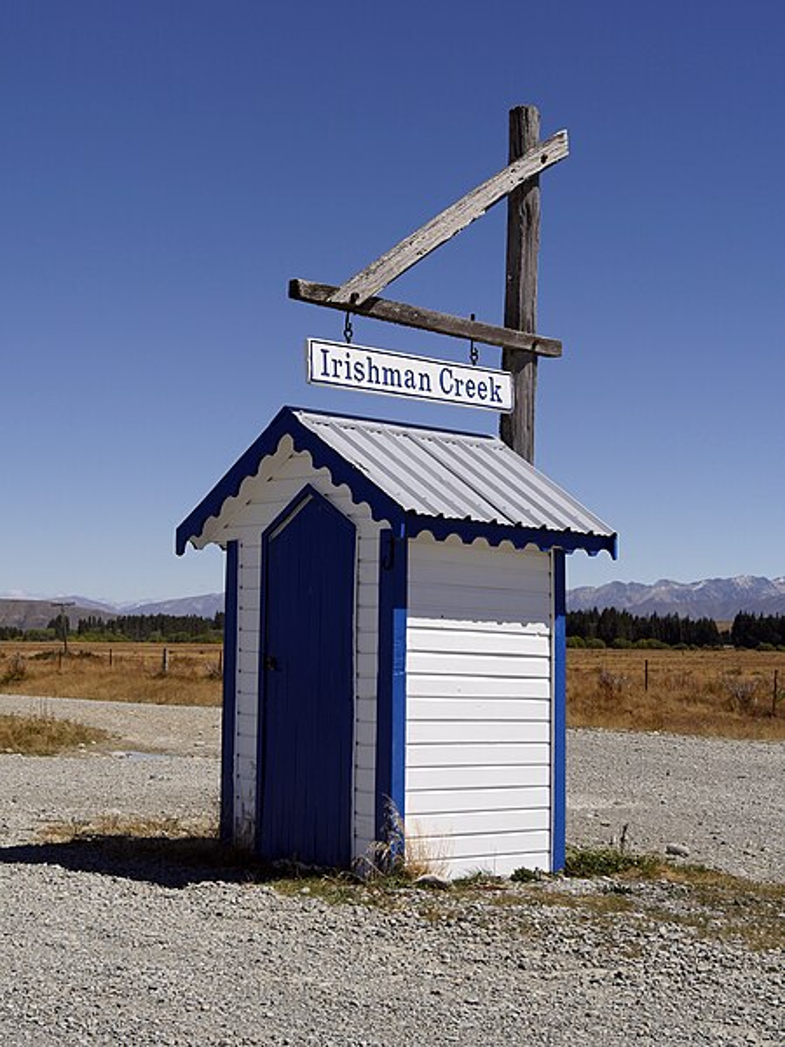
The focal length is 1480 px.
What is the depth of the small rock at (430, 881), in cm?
971.9
